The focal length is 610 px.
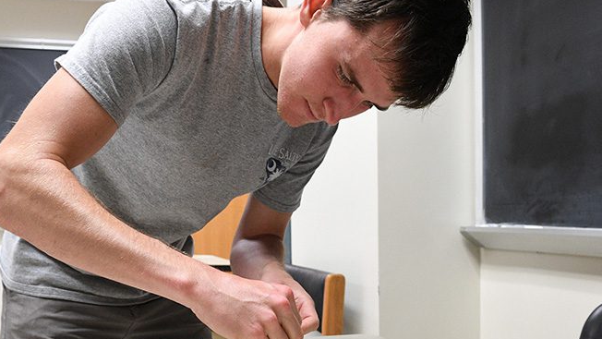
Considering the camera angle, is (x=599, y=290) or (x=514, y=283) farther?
(x=514, y=283)

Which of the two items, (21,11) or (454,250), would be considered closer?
(454,250)

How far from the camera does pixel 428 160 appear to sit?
209cm

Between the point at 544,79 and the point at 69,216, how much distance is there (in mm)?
1506

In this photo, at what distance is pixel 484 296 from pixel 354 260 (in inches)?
17.9

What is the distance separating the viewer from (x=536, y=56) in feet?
6.15

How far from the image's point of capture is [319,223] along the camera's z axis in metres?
2.45

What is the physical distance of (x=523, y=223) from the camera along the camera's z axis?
6.33 ft

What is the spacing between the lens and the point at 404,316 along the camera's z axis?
204cm

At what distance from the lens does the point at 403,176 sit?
204cm

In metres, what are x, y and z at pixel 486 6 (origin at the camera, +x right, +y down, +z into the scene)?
(0.61, -0.54, 2.11)

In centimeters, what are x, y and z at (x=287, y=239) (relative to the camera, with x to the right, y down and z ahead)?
(-7, 38, 327)

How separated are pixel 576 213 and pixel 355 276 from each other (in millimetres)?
750

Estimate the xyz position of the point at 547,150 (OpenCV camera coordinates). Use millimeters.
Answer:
(715, -55, 1839)

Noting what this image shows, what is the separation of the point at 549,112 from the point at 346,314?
0.94 m

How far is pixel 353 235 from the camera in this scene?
2183mm

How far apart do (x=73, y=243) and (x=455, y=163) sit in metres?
1.60

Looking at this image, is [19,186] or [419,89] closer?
[19,186]

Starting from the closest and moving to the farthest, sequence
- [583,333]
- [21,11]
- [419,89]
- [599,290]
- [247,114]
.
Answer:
1. [419,89]
2. [247,114]
3. [583,333]
4. [599,290]
5. [21,11]

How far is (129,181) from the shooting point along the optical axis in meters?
1.06

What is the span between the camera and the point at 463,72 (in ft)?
7.01

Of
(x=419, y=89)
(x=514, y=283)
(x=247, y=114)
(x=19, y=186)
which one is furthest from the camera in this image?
(x=514, y=283)

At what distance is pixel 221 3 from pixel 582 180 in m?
1.19
